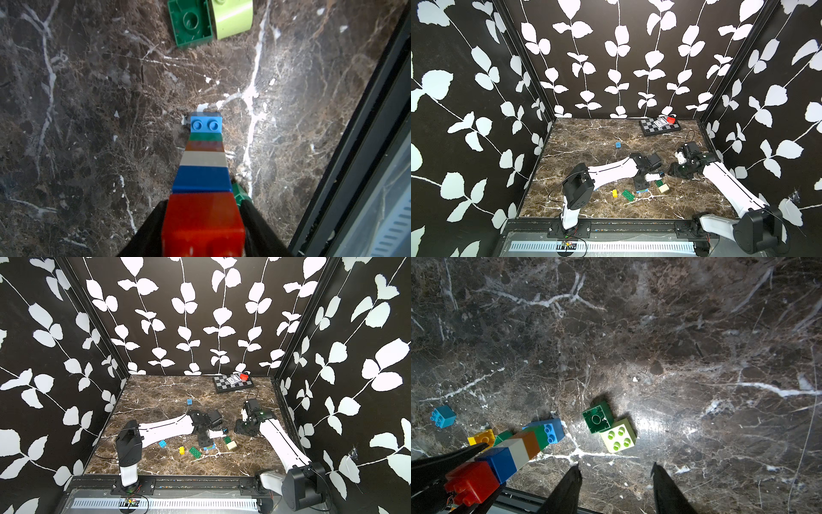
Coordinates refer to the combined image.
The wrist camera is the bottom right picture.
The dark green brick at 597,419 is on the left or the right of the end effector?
left
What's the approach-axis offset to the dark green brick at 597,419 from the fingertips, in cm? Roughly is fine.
~10 centimeters
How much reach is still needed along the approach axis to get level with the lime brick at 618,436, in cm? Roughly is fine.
~8 centimeters
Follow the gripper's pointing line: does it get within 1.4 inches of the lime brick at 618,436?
no
